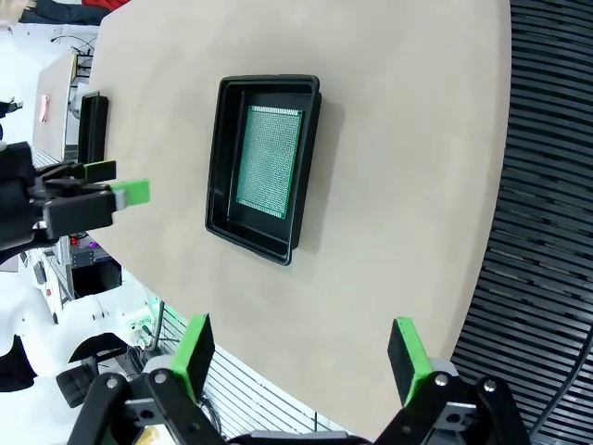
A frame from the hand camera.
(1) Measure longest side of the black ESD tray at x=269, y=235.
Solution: 191 millimetres
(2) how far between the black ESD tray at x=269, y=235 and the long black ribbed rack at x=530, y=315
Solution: 283 millimetres
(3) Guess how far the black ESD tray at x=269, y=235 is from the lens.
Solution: 382 millimetres
